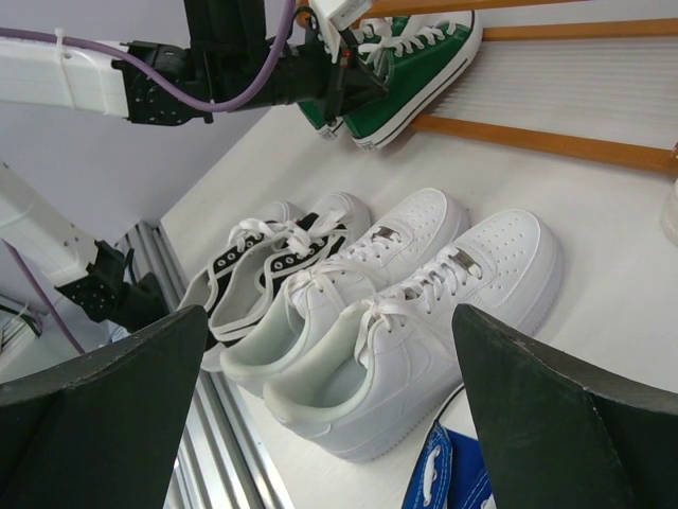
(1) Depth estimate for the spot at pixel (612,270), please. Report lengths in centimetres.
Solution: 34.5 cm.
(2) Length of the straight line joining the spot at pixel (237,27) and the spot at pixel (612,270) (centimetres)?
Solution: 39.4 cm.
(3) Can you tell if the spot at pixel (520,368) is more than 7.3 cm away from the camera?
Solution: Yep.
